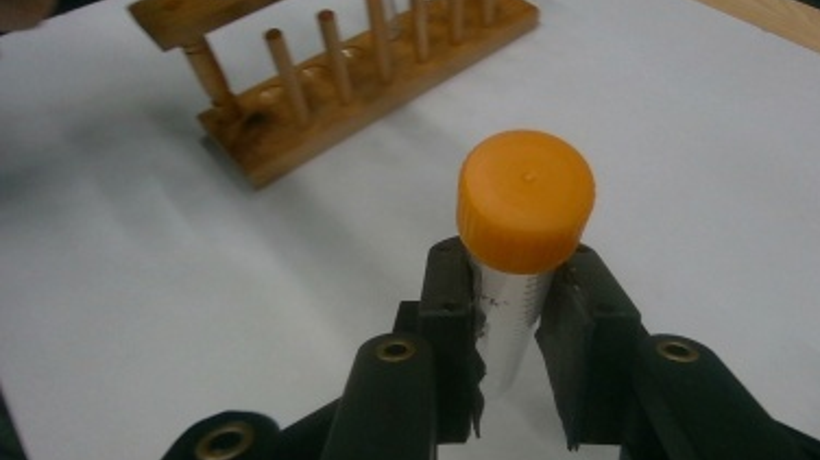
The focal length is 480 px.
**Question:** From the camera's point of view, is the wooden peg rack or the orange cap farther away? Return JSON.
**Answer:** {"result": "wooden peg rack"}

